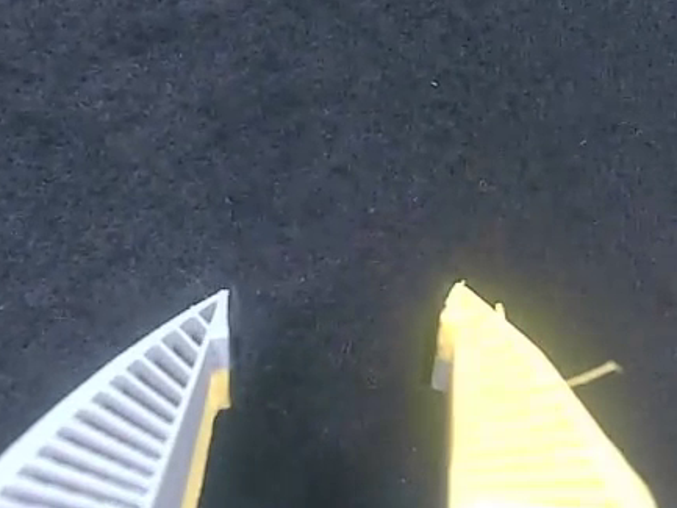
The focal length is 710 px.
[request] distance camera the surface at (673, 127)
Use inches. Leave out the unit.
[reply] 8.5
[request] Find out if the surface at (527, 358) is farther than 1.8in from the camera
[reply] Yes
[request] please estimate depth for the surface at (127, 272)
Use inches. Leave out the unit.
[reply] 6.1
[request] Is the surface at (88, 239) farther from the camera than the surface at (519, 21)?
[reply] No
